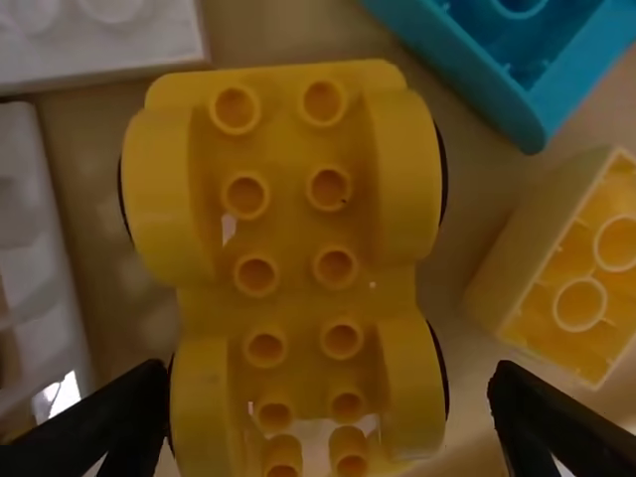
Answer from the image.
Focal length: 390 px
Relative to the gripper, how far over to the left or right is the yellow block at [283, 186] (meters)?
Answer:
0.008 to the left
Up or down, in the image from the gripper's camera, to point the fingers at the yellow block at [283, 186]?
Answer:
up
I want to know how far the yellow block at [283, 186] is from the camera. Measure in meters.
Answer:
0.071
